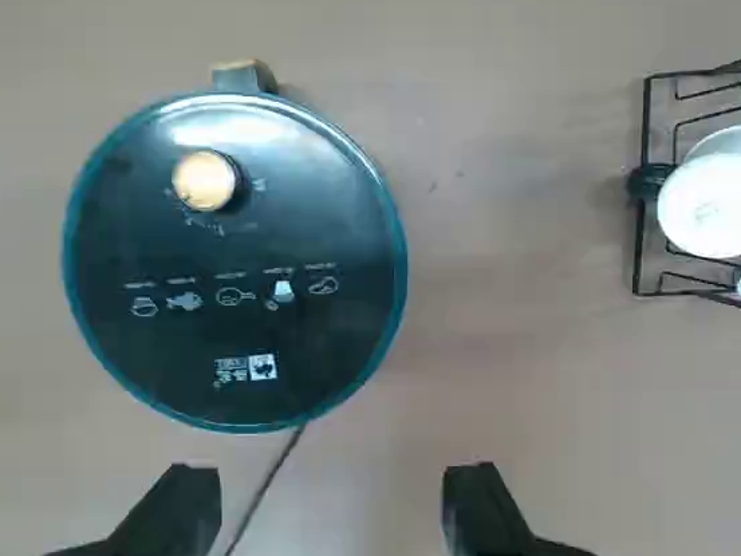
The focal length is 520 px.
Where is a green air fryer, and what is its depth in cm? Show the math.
Pixel: (233, 257)
Opposite edges: (106, 138), (363, 383)
Size in pixels = √((363 − 106)² + (383 − 138)²) = 355 px
True size ≈ 20.9 cm
Distance = focal length × true size / size in pixels = 520 × 20.9 / 355 = 30.6 cm
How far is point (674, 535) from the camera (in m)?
0.639
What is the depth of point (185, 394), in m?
0.328
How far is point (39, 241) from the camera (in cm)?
56.8
